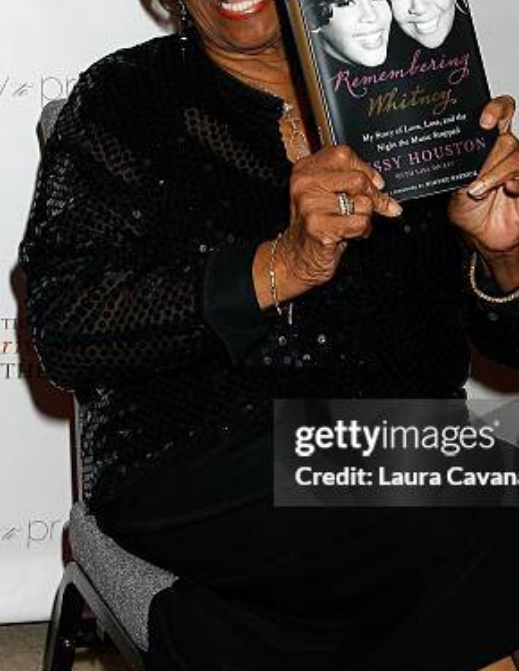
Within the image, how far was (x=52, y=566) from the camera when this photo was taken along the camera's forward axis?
2545 mm

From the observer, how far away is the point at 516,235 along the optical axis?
5.55 ft

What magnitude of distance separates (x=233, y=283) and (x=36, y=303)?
0.80 feet

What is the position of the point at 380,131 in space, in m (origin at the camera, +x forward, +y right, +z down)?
(1.52, 0.12, -0.21)

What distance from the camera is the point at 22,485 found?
249cm

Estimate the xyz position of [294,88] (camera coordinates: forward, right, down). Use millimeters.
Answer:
(1821, 43, -303)

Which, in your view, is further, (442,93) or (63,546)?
(63,546)

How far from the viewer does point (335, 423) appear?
171cm

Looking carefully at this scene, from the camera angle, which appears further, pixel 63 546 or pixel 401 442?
pixel 63 546

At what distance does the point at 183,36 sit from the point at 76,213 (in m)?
0.30

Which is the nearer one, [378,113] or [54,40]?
[378,113]

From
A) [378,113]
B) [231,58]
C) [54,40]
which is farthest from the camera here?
[54,40]

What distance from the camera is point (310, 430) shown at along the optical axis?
1698mm

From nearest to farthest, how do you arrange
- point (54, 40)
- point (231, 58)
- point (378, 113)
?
point (378, 113)
point (231, 58)
point (54, 40)

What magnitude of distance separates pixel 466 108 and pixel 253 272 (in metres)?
0.29

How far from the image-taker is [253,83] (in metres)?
1.81

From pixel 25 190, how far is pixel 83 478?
689 mm

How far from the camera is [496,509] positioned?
1559 mm

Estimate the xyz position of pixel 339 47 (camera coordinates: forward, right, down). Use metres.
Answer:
(1.50, 0.08, -0.29)

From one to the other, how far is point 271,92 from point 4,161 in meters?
0.67

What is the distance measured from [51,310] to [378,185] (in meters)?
0.41

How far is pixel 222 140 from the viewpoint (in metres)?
1.75

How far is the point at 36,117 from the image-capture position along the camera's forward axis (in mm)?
2329
